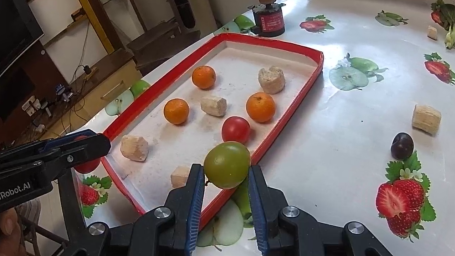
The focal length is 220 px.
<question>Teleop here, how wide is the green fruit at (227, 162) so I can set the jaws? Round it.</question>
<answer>The green fruit at (227, 162): about 0.03 meters.</answer>
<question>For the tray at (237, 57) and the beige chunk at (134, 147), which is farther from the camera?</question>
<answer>The tray, it's more distant.</answer>
